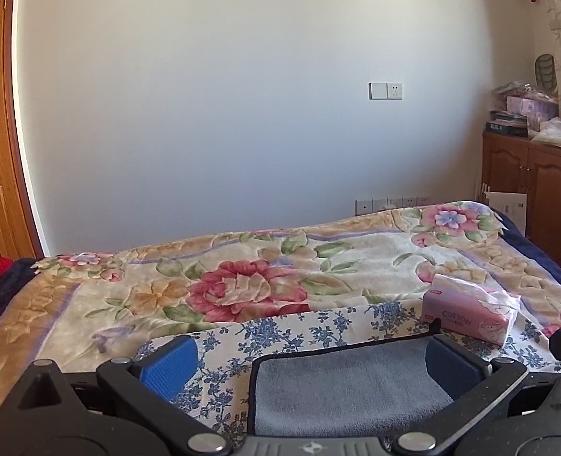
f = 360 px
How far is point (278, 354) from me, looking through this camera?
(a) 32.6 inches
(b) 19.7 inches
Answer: b
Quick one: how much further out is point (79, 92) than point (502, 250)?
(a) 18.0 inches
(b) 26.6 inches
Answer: b
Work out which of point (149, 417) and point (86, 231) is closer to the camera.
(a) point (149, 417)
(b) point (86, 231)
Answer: a
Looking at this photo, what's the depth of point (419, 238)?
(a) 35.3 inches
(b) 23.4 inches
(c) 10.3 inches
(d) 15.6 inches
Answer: a
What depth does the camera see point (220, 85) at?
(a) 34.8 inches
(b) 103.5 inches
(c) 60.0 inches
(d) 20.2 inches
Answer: c
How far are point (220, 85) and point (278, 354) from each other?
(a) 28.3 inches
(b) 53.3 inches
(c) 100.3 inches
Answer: b
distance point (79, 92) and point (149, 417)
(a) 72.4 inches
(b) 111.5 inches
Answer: a
